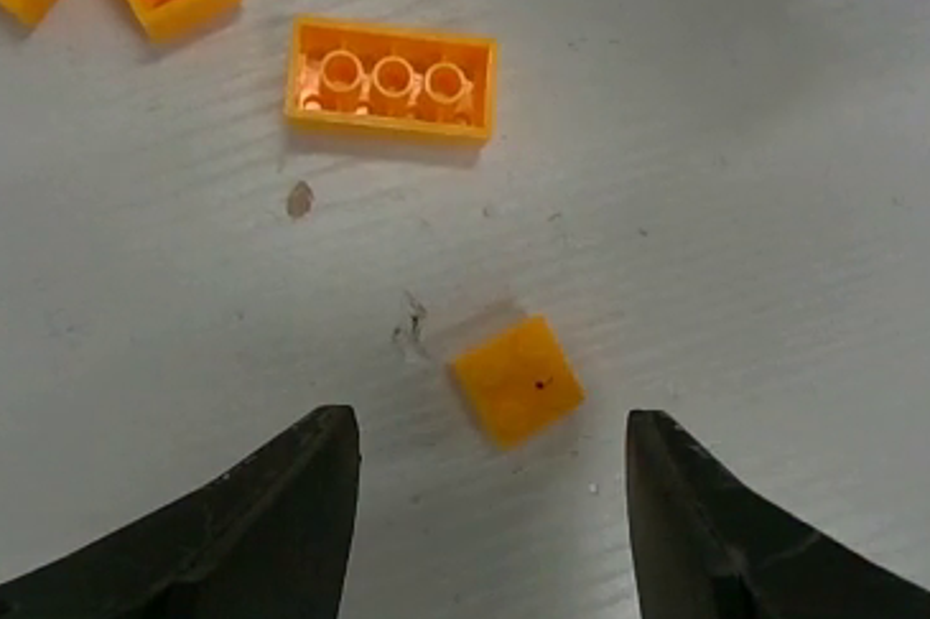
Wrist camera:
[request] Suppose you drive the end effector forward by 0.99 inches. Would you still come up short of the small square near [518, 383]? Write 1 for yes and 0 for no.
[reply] 0
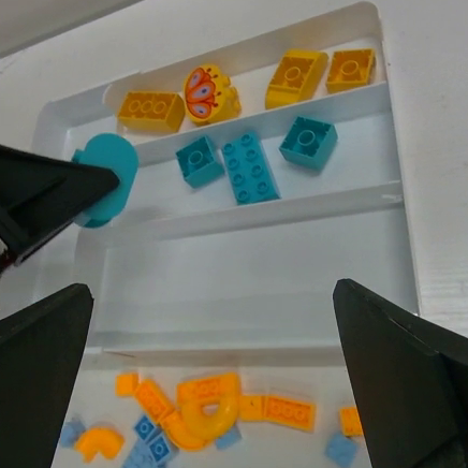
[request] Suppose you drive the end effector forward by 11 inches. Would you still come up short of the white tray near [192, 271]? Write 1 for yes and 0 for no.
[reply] 0
